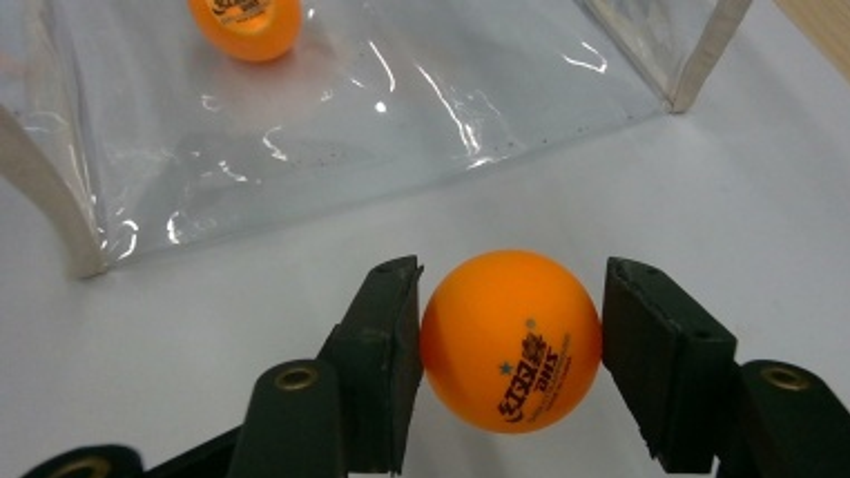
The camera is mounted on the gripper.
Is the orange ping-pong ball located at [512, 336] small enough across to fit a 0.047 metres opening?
Yes.
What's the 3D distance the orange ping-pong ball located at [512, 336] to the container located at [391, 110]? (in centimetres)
Approx. 15.0 centimetres.
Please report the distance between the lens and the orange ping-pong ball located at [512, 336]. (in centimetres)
Approx. 7.6 centimetres.
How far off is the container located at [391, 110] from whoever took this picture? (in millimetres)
Approx. 199 millimetres.
